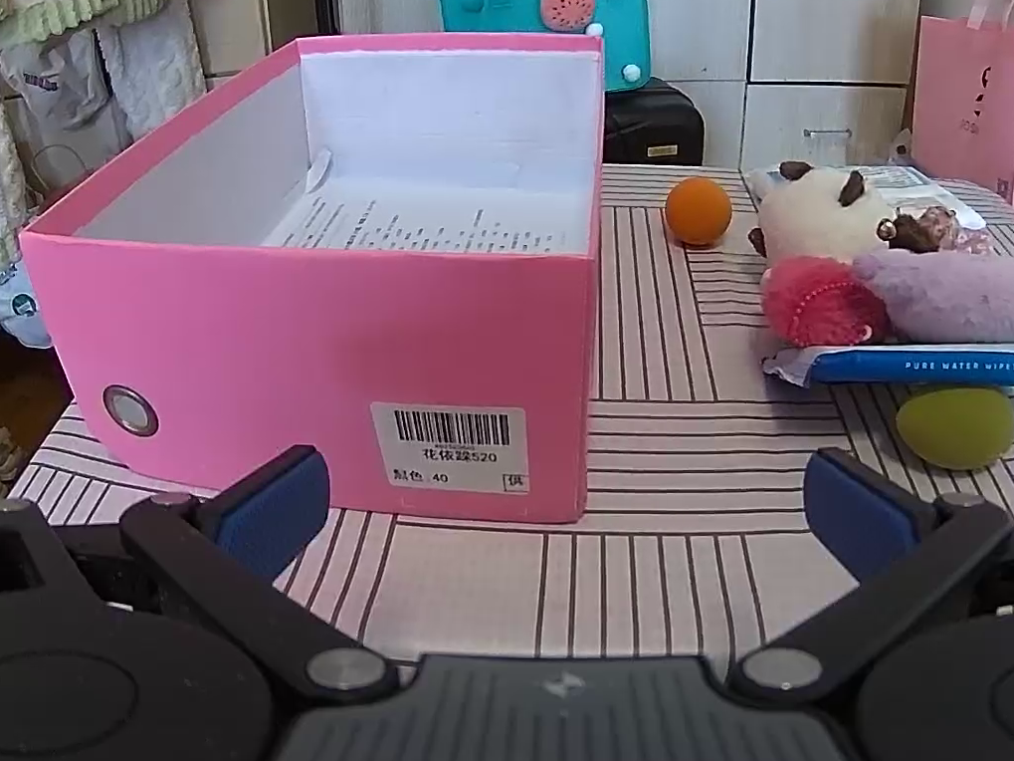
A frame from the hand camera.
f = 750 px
Question: If the arm drove the camera straight at either of the red fluffy ball at (810, 305) or the orange ball at (698, 212) at the same speed, which would leave less time to stop before impact?
Answer: The red fluffy ball

Question: Starting from the centre of the picture, which direction leads toward the blue wipes pack at (944, 365), left or right?
Answer: Right

Question: From this camera angle, which side of the orange ball at (698, 212) should you avoid searching to find the green sponge at (954, 429): right or left?
Answer: Left

Question: To get rid of the green sponge at (954, 429) with a single half-width crop, which side should I cut away, right or left?
Answer: Right

Question: Suppose the planner flips the frame vertically. Which side, right or left, holds the purple plush at (974, 300)?
Answer: Right

Question: From the camera's view, which side of the blue wipes pack at (944, 365) should you push, right or left, to slide it away from the orange ball at (698, 212)?
Answer: Left

